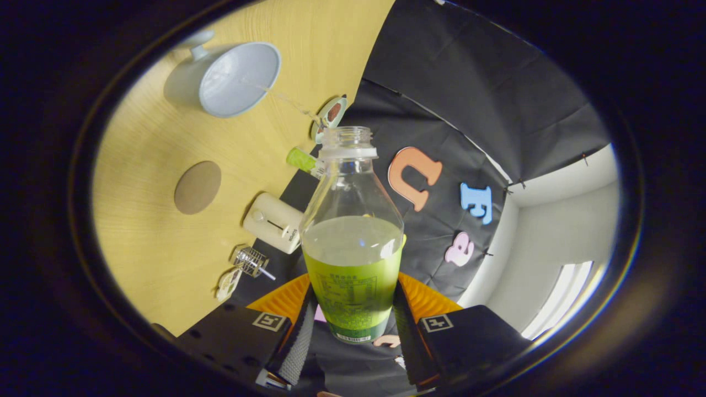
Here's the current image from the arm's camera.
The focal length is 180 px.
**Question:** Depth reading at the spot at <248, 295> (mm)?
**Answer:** 637

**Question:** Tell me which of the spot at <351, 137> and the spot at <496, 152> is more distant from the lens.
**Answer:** spot at <496, 152>

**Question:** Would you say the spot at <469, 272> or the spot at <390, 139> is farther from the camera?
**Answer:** spot at <469, 272>

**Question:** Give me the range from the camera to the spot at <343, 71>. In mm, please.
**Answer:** 479

